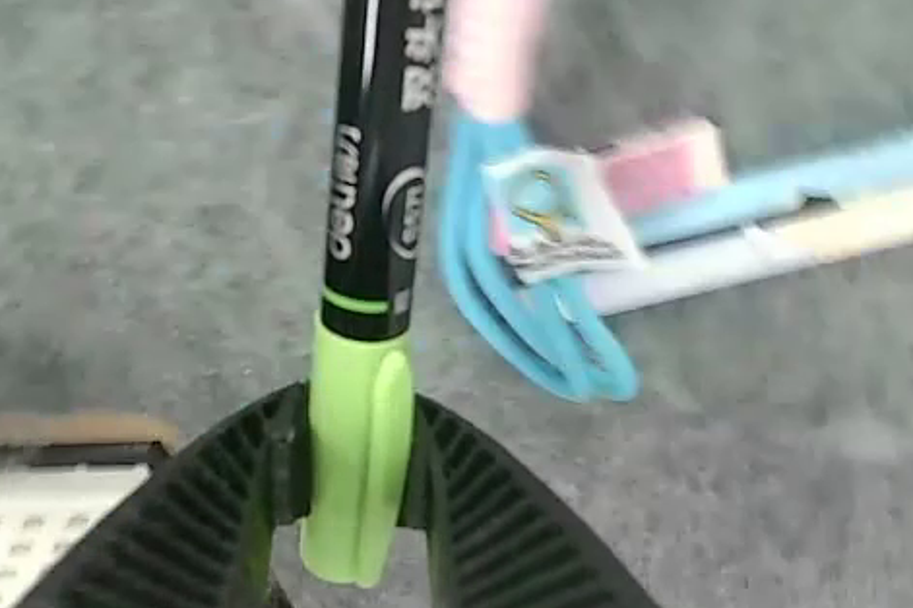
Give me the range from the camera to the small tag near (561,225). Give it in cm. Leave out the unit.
20.7
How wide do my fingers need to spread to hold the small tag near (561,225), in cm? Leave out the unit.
2.9
